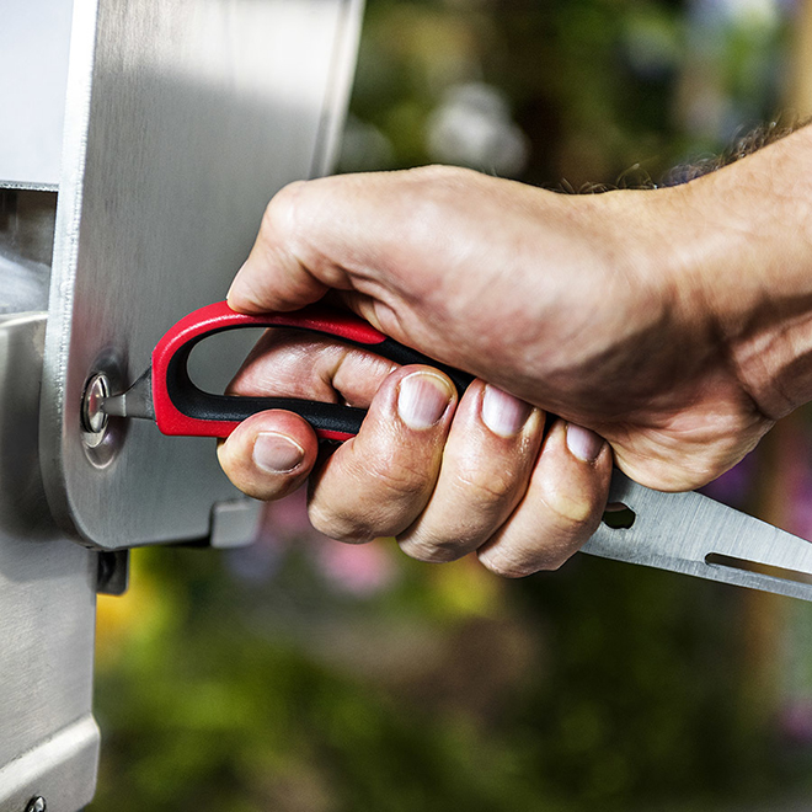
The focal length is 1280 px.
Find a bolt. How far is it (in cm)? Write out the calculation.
Pixel: (94, 409)
Edge pixels: (91, 447), (97, 373)
Size in the image = √((97 - 91)² + (447 - 373)²) = 74 px
Actual size ≈ 1.8 cm
Distance = focal length × actual size / size in the image = 1280 × 1.8 / 74 = 31.1 cm
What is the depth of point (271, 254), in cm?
32.2
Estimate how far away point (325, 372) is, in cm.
37.7
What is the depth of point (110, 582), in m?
0.35
